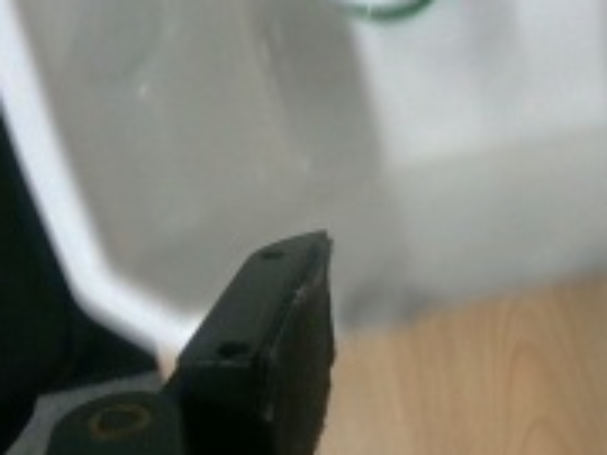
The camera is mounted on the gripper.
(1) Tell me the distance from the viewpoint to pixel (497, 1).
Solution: 22.1 cm
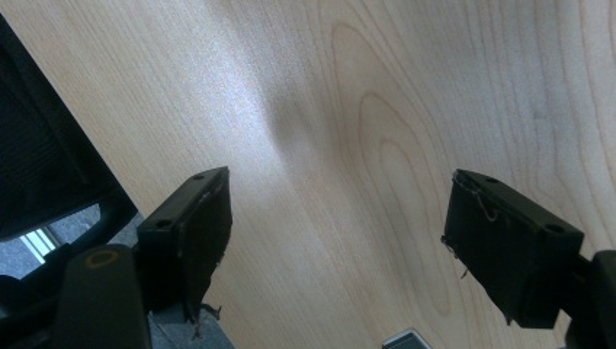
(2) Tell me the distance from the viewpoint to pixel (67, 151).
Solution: 20.3 cm
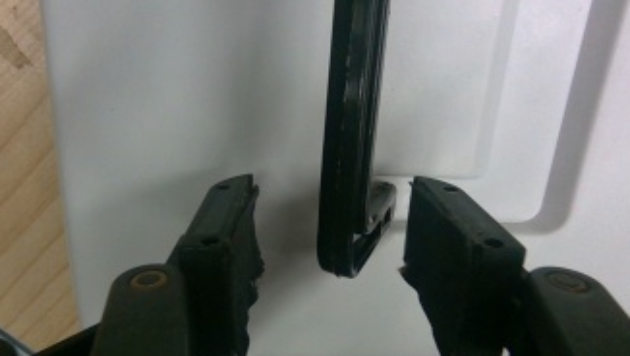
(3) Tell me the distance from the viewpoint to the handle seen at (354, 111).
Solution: 6.6 cm
